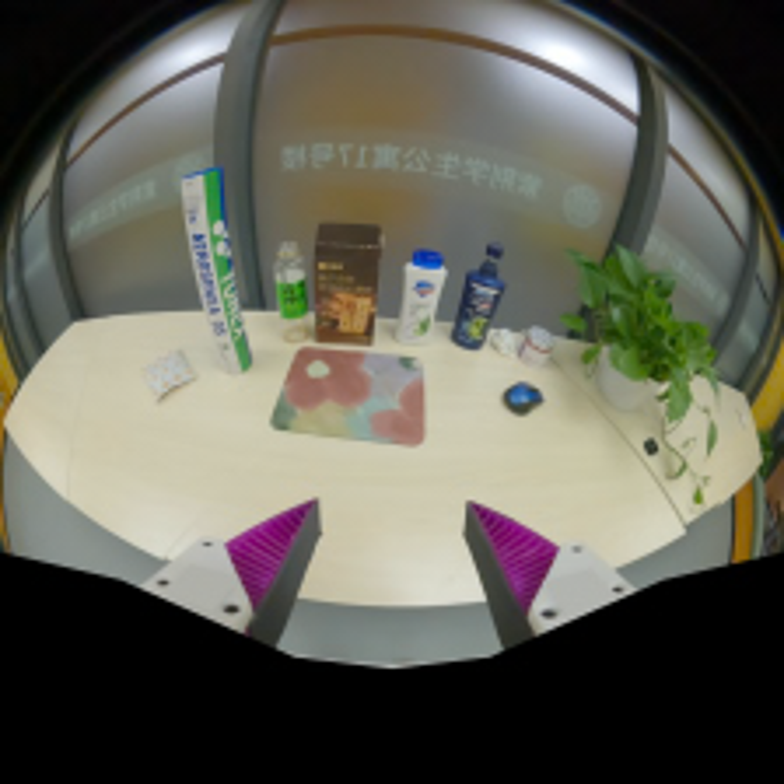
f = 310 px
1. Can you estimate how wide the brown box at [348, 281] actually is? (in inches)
I'd say 4.3 in.
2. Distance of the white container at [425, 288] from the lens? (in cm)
About 54.7 cm from the camera.
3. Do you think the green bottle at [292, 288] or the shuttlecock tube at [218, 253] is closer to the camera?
The closer one is the shuttlecock tube.
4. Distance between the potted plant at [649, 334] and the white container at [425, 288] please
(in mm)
That's roughly 482 mm.
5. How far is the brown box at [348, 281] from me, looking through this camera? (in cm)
About 51.9 cm from the camera.
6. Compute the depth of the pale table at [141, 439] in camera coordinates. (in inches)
Around 16.2 in.
